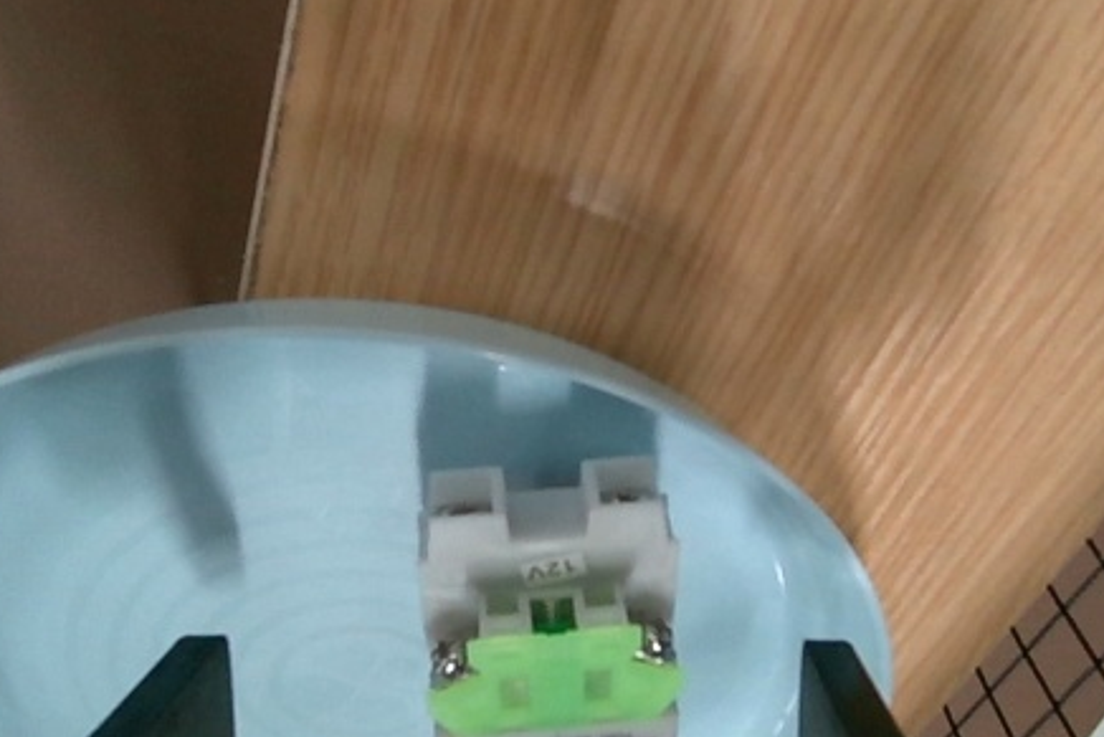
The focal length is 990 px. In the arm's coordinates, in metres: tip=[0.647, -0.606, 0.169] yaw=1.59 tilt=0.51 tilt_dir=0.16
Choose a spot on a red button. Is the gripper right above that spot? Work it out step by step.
Red button: pixel (545, 682)
Spot straight below the gripper: (516, 696)
Gap right in the image ~ 0.004 m
Gap up in the image ~ 0.024 m
Image right, in the arm's axes = (cos(yaw), sin(yaw)) = (cos(1.59), sin(1.59)) = (-0.019, 1.000)
Image up, in the arm's axes = (-sin(yaw), cos(yaw)) = (-1.000, -0.019)
Move = gap right * image right + gap up * image up = 0.004 * (-0.019, 1.000) + 0.024 * (-1.000, -0.019) = (-0.024, 0.004) m
Goal = tip + move = (0.647, -0.606) + (-0.024, 0.004) = (0.623, -0.602) m
Length of the move = sqrt((-0.024)**2 + 0.004**2) = 0.024 m
Lined up (within 0.02 m)? 0.024 >= 0.02, so no
